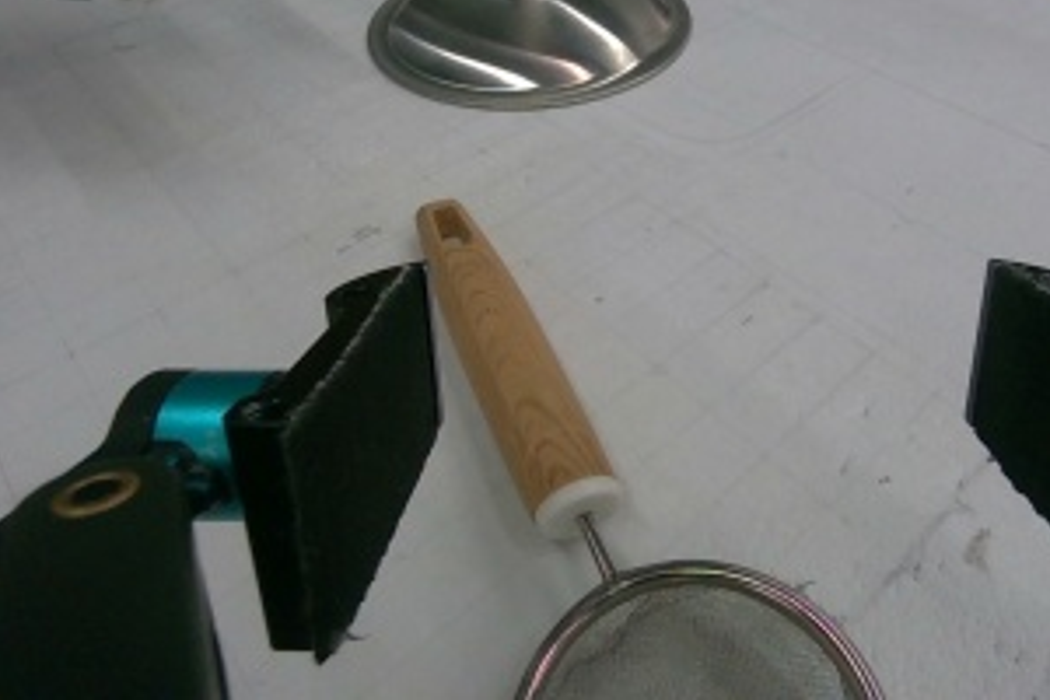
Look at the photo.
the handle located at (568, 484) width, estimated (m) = 0.020
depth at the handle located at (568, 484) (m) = 0.163
